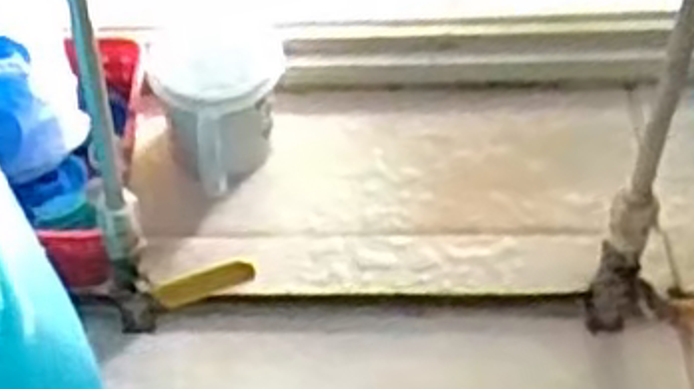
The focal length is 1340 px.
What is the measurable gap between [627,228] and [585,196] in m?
0.157

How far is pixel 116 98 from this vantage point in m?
0.991

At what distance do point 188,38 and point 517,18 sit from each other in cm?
23.9

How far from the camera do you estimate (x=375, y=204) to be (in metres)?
0.990

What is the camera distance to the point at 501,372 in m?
0.896

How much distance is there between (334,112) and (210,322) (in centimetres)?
19.5

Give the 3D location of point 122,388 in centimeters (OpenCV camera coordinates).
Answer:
(-14.7, 12.7, 87.7)

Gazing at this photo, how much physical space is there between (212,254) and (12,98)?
17.6cm

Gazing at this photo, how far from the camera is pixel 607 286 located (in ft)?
2.853

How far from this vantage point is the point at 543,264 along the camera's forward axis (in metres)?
0.913

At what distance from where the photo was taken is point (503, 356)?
903 millimetres

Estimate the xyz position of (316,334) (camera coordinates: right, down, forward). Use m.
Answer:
(-0.021, 0.094, 0.911)

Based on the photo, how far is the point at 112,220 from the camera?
828 mm

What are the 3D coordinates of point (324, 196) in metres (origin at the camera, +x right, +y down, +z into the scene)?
(-0.017, 0.001, 0.985)

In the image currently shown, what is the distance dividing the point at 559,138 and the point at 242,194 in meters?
0.241

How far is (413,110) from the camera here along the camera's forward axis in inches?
40.23

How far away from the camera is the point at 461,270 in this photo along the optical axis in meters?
0.925

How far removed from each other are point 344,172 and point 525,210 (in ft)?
0.444
